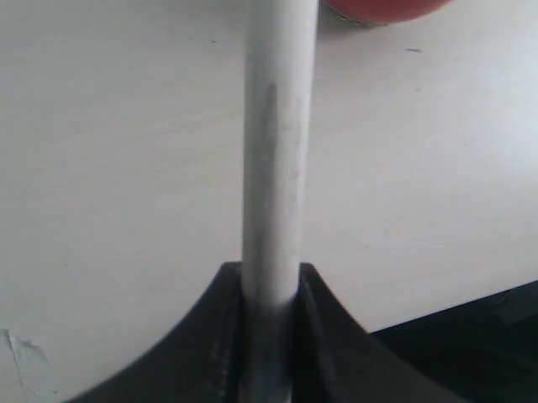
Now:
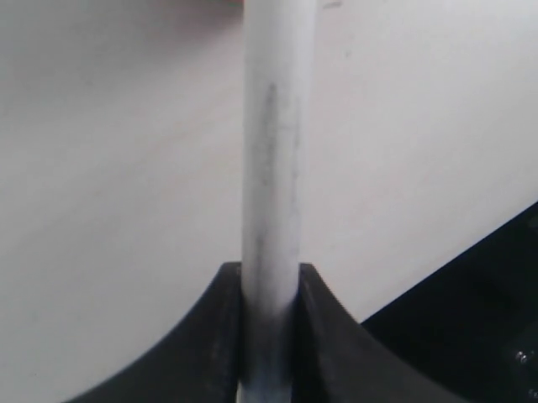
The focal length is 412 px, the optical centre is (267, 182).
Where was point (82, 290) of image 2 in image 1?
[143, 205]
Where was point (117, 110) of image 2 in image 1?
[227, 66]
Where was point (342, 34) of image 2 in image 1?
[419, 68]
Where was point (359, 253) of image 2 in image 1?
[388, 262]
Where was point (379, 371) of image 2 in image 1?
on the gripper
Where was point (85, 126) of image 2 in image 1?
[199, 69]
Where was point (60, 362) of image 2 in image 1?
[97, 264]
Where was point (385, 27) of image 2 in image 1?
[455, 74]
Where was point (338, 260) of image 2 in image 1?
[367, 262]
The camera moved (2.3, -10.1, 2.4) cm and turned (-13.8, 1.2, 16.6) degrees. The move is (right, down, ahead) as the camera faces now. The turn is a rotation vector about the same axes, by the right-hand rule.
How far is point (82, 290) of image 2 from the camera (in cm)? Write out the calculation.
In image 1: (143, 205)
Lens distortion: small
Without the rotation = (143, 205) rotated by (13.8, -1.2, -16.6) degrees = (130, 143)
Disparity in y = 143 - 290 = -147 px
Pixels from centre = 143 - 182 = -39 px
Depth = (focal length * move down - pixels from centre * move ahead) / disparity = (412 * (-10.1) - (-39) * 2.4) / (-147) = (-4161.2 - (-93.6)) / (-147) = -4067.6 / (-147) = 27.7 cm
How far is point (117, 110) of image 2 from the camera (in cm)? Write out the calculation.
In image 1: (227, 66)
Lens distortion: small
Without the rotation = (227, 66) rotated by (13.8, -1.2, -16.6) degrees = (164, -30)
Disparity in y = -30 - 110 = -140 px
Pixels from centre = -30 - 182 = -212 px
Depth = (focal length * move down - pixels from centre * move ahead) / disparity = (412 * (-10.1) - (-212) * 2.4) / (-140) = (-4161.2 - (-508.8)) / (-140) = -3652.4 / (-140) = 26.1 cm
